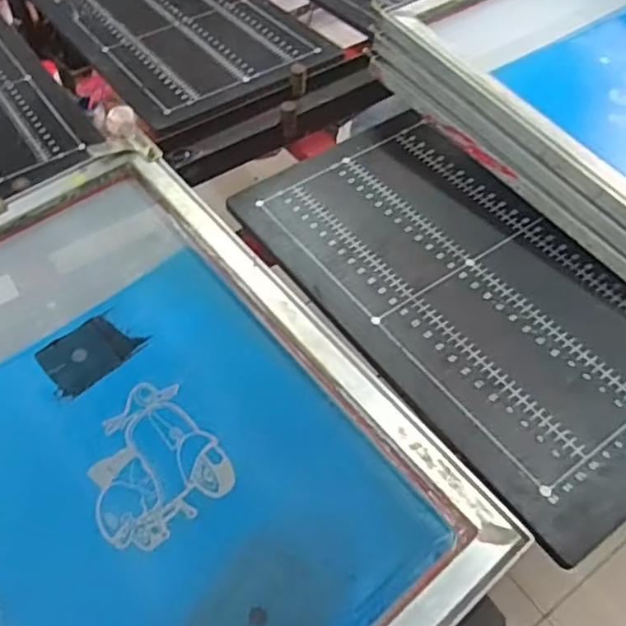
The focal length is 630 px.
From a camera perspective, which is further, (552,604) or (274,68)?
(552,604)

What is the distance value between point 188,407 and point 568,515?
15.30 inches

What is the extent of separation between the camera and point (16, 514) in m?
0.596

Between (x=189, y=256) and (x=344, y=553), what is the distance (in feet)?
1.225

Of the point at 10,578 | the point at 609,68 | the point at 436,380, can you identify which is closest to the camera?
the point at 10,578

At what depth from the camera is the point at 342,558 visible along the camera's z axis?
616mm

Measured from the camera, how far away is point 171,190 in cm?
80.1

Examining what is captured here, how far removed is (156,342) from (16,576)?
0.266m

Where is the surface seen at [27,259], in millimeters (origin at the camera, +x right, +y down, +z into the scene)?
(-370, -69, 781)

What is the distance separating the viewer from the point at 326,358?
27.64 inches

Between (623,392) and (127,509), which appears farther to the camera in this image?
(623,392)

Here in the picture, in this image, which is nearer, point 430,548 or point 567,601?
point 430,548

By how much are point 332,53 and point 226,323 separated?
0.694m

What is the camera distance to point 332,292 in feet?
2.700

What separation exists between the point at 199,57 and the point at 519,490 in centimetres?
92.7

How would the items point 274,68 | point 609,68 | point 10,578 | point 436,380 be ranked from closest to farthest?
point 10,578, point 436,380, point 609,68, point 274,68

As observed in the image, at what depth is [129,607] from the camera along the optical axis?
1.876ft

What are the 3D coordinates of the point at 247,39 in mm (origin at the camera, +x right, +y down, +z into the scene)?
(-130, -546, 1212)

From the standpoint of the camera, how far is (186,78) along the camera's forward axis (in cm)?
111.5

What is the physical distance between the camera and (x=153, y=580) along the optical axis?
0.586 metres

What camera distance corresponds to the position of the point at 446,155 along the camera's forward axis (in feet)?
3.257

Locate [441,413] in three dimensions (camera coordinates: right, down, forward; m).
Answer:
(0.136, 0.106, 0.725)
